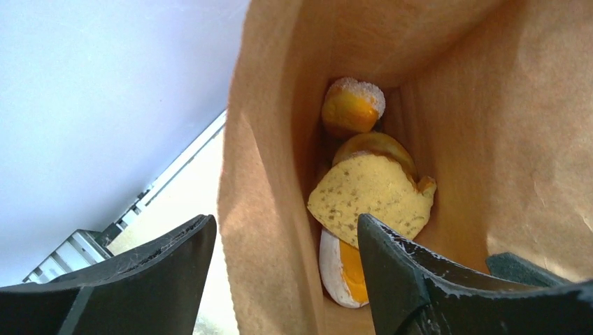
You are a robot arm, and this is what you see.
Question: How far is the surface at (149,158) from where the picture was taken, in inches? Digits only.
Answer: 18.3

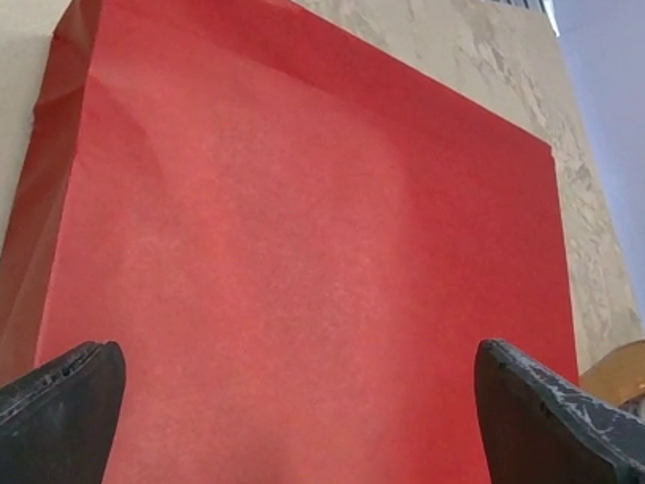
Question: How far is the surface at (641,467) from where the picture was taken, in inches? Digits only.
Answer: 3.1

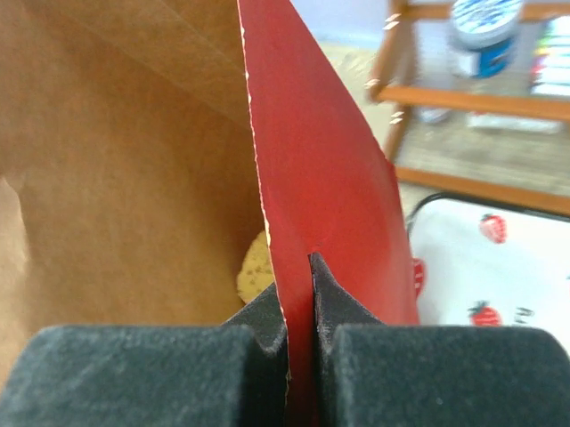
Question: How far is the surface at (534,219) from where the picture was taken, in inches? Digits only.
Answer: 18.7

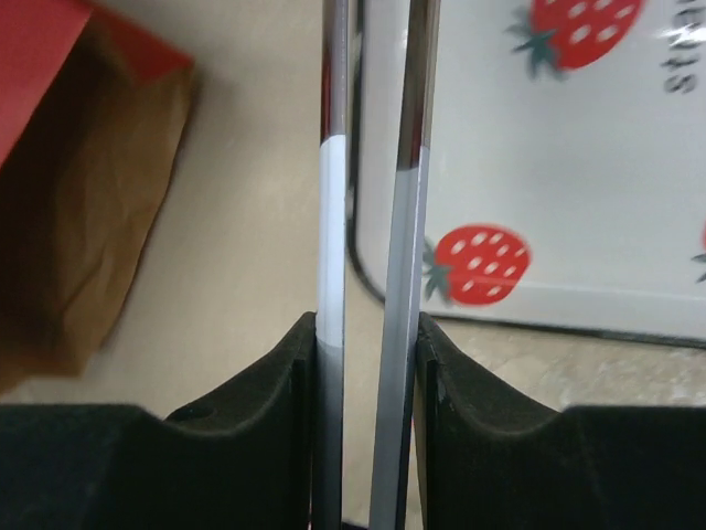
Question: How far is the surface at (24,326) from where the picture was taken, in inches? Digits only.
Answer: 13.8

